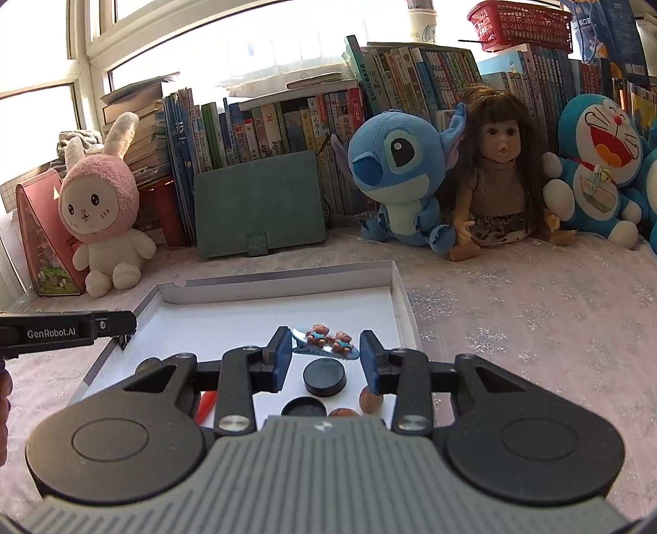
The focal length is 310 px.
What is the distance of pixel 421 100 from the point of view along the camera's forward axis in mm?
469

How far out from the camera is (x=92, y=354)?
29.2 cm

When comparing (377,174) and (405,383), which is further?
(377,174)

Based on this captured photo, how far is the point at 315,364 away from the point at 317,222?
0.867ft

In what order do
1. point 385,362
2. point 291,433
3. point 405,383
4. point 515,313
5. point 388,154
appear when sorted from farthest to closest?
point 388,154 > point 515,313 > point 385,362 > point 405,383 > point 291,433

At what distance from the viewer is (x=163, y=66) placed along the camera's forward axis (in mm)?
627

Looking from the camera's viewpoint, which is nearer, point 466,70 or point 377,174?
point 377,174

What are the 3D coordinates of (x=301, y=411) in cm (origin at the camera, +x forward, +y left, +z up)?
(20.7, 1.8, -11.0)

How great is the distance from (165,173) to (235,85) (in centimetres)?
29.8

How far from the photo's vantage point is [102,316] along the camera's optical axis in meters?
0.15

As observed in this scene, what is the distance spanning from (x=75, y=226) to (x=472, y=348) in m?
0.58

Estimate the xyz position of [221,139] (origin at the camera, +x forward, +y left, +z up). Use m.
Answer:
(0.493, 0.184, 0.219)

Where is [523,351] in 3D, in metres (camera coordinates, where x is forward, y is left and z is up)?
(0.221, -0.175, -0.079)

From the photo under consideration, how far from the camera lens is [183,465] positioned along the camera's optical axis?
4.1cm

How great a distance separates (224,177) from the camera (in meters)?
0.48

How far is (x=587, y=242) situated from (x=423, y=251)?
10.65 inches

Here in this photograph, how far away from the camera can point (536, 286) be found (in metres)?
0.29

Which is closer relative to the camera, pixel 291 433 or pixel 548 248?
pixel 291 433

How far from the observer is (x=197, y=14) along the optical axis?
51.4 centimetres

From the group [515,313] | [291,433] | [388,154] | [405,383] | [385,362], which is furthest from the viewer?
[388,154]

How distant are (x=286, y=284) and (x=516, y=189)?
13.60 inches

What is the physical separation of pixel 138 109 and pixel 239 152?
242mm

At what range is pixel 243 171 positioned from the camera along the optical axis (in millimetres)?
475
